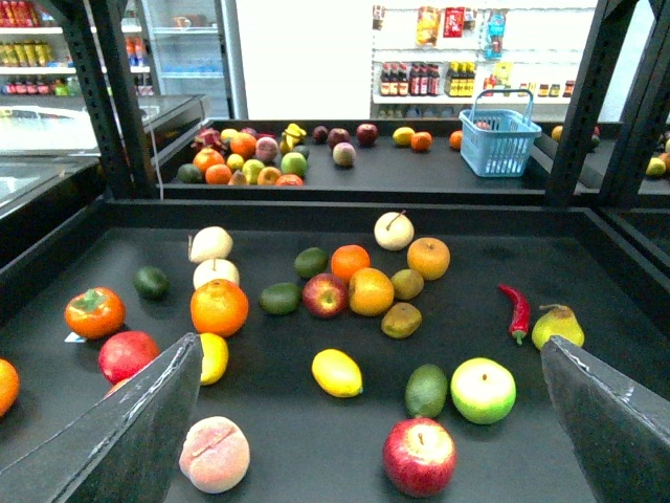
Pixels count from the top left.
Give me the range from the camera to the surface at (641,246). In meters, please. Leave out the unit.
0.860

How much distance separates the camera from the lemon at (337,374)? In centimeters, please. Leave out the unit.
60.2

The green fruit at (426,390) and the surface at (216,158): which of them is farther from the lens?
surface at (216,158)

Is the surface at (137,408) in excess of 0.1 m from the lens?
nope

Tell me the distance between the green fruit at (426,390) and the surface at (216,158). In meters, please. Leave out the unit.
1.053

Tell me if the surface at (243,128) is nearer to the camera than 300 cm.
yep

